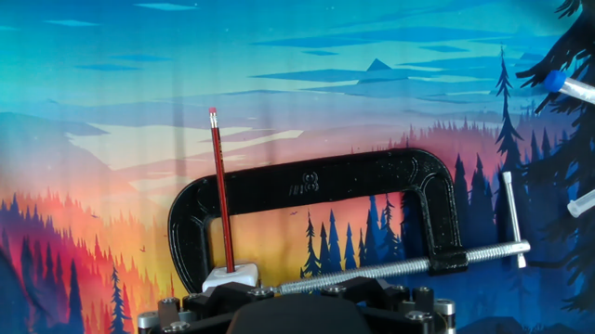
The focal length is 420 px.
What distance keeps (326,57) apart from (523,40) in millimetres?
212

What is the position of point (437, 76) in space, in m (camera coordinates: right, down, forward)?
(0.145, -0.103, 0.449)

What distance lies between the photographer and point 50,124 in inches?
17.28

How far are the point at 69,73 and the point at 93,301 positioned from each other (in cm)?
24.0

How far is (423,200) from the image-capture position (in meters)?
0.437

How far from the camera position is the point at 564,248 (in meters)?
0.454

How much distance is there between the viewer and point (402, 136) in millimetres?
446

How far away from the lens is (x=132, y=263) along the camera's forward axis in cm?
44.3

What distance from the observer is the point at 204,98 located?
1.454ft

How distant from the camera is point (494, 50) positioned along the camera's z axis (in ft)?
1.476

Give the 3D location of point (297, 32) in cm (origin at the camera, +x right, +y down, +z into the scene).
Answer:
(-0.4, -14.8, 44.5)

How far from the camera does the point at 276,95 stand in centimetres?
44.5

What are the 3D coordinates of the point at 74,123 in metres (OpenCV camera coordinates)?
(-0.236, -0.051, 0.440)

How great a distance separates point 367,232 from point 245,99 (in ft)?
0.628

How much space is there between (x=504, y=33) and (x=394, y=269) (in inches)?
10.89

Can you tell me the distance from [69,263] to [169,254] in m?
0.104

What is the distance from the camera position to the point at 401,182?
43.8cm

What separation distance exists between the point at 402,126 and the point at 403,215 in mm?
95
